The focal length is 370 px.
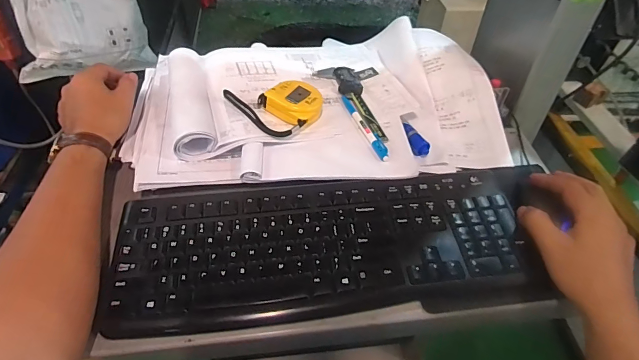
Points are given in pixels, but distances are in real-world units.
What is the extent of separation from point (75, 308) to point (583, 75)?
2263 mm

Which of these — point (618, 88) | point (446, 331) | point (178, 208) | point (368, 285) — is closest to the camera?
point (368, 285)

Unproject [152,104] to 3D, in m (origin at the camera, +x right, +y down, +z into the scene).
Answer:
(-0.242, -0.110, 0.543)

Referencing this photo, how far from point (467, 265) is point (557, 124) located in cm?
121.4

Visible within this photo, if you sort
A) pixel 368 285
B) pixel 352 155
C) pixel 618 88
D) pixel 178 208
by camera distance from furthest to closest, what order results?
pixel 618 88
pixel 352 155
pixel 178 208
pixel 368 285

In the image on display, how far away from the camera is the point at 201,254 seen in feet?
1.27

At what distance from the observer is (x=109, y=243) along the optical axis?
16.33 inches

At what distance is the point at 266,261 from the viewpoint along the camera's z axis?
15.12 inches

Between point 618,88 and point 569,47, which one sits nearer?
point 569,47

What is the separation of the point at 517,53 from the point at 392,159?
281 millimetres

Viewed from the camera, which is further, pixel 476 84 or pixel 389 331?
pixel 389 331

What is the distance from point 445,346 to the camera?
3.950 ft

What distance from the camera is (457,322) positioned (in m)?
1.20

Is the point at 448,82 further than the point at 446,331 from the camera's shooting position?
No

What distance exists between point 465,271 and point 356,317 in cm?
12.2

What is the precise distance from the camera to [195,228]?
406mm

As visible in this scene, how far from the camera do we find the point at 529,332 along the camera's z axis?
107.1 centimetres

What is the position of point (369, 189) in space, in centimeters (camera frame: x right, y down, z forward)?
(5.9, 1.0, 43.9)

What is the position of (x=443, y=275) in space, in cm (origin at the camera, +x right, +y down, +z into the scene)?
(12.6, 9.7, 38.2)

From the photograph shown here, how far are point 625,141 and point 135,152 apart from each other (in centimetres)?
121.5

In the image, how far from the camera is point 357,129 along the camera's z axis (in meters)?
0.50

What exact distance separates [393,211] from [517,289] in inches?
5.79

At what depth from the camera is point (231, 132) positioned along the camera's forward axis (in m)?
0.47
